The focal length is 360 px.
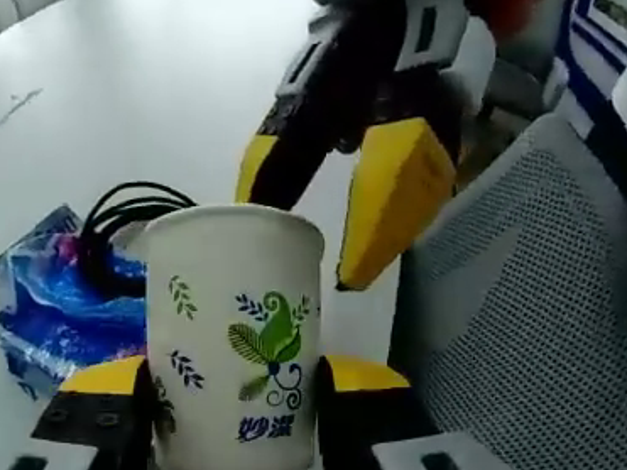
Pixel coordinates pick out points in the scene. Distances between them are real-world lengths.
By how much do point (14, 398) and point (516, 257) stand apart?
1.142 feet

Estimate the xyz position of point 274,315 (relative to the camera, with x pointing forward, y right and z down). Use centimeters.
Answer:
(9.7, -1.0, 2.2)

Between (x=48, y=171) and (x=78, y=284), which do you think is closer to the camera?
(x=78, y=284)

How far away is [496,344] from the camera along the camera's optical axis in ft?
0.612

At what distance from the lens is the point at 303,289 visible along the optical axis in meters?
0.107

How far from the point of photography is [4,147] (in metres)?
0.323

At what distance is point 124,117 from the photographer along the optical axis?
37.3cm

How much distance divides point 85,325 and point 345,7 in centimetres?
23.5

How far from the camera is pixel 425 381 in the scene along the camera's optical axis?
0.224 metres

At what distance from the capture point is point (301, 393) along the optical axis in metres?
0.099

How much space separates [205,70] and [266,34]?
0.171 meters

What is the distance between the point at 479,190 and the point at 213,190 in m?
0.225

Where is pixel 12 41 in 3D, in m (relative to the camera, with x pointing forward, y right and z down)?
(0.592, -0.785, -0.522)

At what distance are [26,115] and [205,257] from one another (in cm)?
49.8

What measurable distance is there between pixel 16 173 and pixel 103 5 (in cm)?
75.7

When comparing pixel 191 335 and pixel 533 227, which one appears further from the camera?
pixel 533 227

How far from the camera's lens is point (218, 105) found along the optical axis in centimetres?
39.8

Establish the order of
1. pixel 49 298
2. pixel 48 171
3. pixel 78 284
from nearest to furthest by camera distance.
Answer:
pixel 49 298 < pixel 78 284 < pixel 48 171

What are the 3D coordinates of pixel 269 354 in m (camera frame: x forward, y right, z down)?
(0.094, -0.011, 0.033)

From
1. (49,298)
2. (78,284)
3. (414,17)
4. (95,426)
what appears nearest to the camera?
(95,426)

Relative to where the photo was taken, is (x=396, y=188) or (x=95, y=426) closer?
(x=95, y=426)

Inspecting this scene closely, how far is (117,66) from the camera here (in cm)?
46.1

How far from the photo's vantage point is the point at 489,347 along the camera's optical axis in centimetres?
19.1
